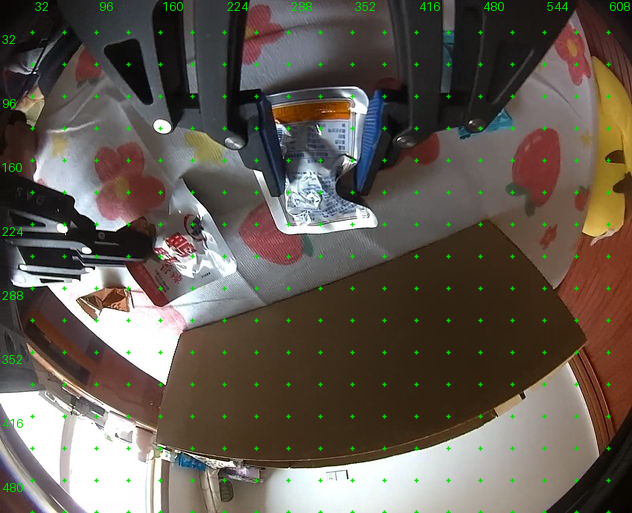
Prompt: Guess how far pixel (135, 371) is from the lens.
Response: ~92.1 centimetres.

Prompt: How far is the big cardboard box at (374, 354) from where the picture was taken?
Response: ~12.0 centimetres.

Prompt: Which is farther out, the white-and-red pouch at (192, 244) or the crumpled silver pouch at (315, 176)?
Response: The white-and-red pouch.

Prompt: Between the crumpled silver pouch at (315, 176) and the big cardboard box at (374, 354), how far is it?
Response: ~9.6 centimetres.

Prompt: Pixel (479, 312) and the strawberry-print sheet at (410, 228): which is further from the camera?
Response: The strawberry-print sheet at (410, 228).

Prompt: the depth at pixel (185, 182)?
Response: ~12.5 centimetres.

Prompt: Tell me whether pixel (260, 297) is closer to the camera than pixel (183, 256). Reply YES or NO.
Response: NO.

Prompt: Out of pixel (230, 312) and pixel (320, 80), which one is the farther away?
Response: Pixel (230, 312).

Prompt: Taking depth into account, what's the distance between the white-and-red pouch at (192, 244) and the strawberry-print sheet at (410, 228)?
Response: ~14.1 centimetres.

